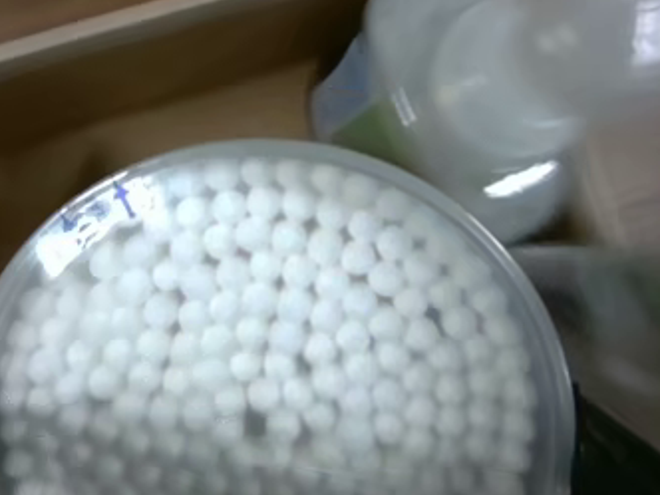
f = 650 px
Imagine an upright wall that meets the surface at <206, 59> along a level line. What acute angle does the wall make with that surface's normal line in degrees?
89

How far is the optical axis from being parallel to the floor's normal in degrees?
10

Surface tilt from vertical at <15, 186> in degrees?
87

